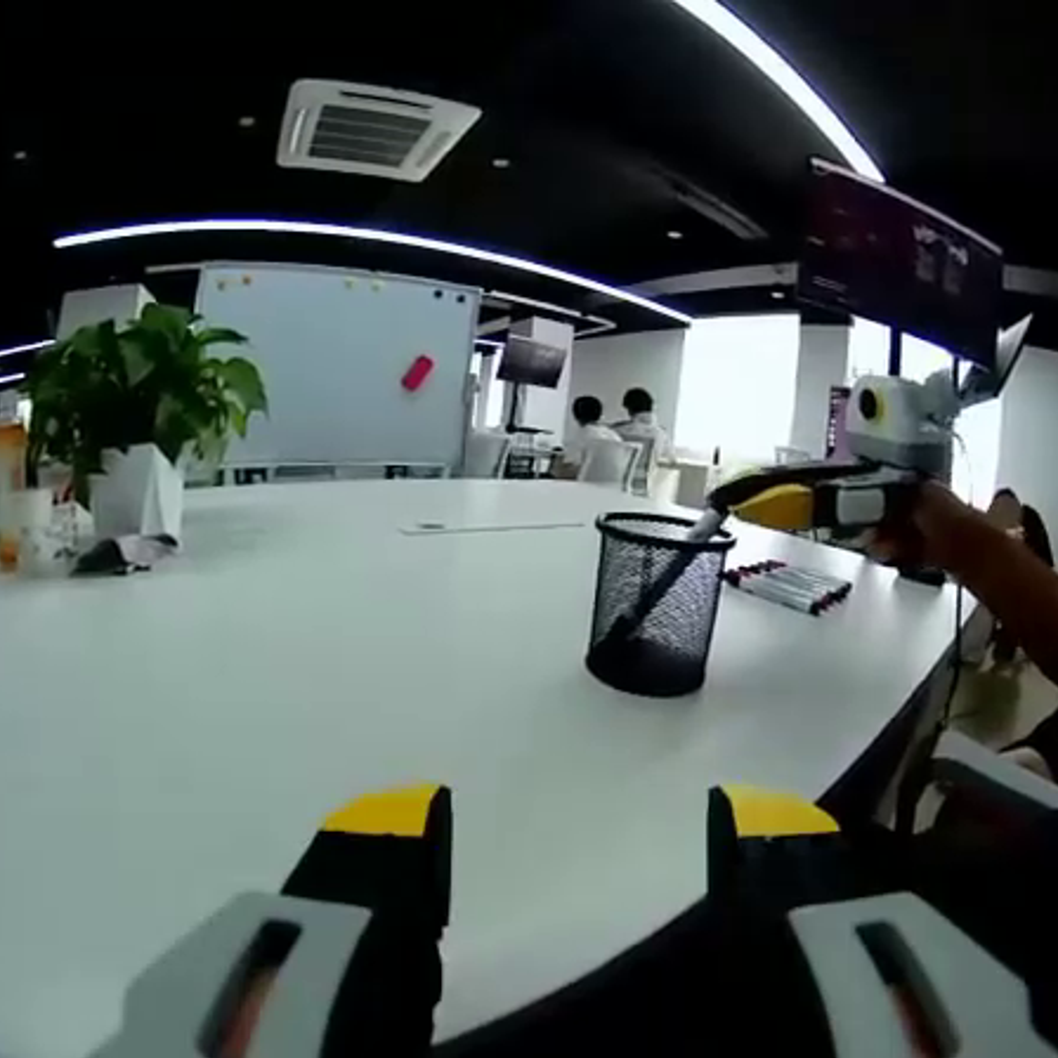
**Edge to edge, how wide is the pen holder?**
7.3 cm

